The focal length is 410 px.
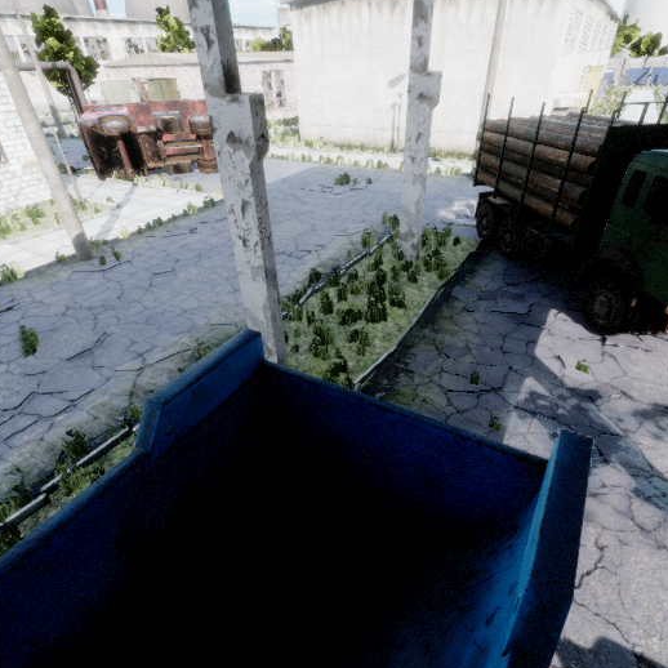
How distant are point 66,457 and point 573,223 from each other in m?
11.3

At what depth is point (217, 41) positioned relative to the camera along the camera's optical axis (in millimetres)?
5333

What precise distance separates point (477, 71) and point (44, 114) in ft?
183

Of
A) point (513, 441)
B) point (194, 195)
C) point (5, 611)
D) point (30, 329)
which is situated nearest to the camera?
point (5, 611)

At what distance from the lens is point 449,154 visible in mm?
26872

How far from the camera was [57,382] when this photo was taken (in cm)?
846

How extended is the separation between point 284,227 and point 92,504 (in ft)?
47.8

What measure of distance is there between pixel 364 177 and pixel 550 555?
22.6m

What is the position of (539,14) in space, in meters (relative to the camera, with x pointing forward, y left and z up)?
(21.67, -10.32, 15.84)

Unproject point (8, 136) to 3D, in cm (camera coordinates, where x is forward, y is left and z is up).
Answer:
(1886, 1407, 848)

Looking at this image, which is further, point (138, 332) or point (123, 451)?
point (138, 332)

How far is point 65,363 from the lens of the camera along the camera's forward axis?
29.6 ft

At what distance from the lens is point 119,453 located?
6.85 metres

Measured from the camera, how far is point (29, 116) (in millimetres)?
11879

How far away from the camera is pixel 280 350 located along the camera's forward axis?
777 cm

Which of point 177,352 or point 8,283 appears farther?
point 8,283

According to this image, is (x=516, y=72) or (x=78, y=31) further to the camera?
(x=78, y=31)

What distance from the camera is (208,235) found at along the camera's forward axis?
15.8 metres

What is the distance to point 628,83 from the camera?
71662 mm

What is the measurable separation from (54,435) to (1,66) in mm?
10133

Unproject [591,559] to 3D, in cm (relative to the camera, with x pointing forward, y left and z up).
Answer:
(502, -331, -289)

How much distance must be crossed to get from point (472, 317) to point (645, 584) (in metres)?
6.43

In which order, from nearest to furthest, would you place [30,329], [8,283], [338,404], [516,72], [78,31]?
[338,404]
[30,329]
[8,283]
[516,72]
[78,31]
